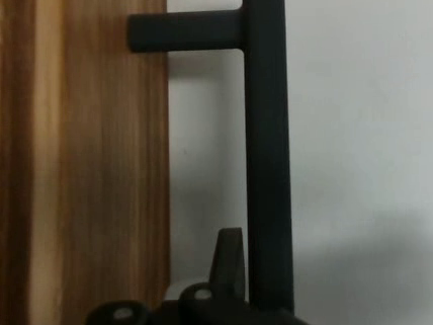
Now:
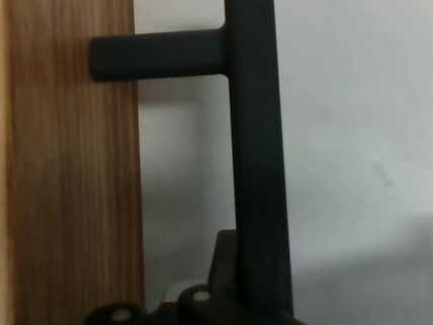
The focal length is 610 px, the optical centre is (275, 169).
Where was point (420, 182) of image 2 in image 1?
out of view
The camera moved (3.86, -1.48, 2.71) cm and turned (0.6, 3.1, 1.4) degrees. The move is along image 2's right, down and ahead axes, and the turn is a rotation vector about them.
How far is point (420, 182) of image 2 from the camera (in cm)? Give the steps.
Match in image 1: out of view, so can't triangulate
Depth by eye: about 23.4 cm
